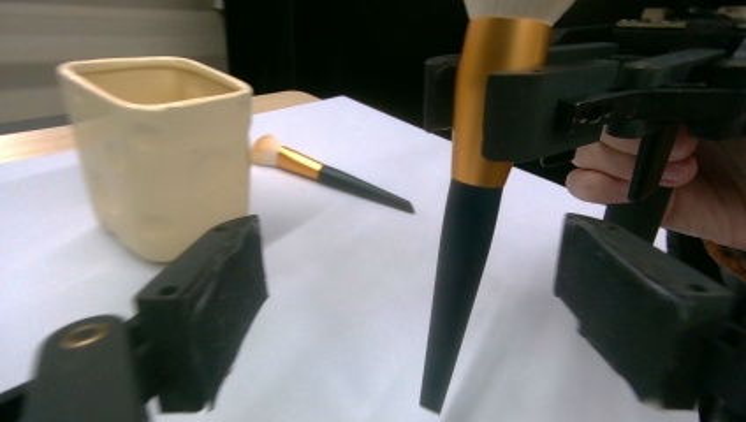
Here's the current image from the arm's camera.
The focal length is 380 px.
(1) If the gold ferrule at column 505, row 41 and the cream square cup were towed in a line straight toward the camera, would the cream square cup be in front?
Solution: No.
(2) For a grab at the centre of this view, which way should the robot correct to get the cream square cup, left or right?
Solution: Left.
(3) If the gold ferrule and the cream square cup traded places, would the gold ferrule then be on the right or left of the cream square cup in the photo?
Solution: Left.
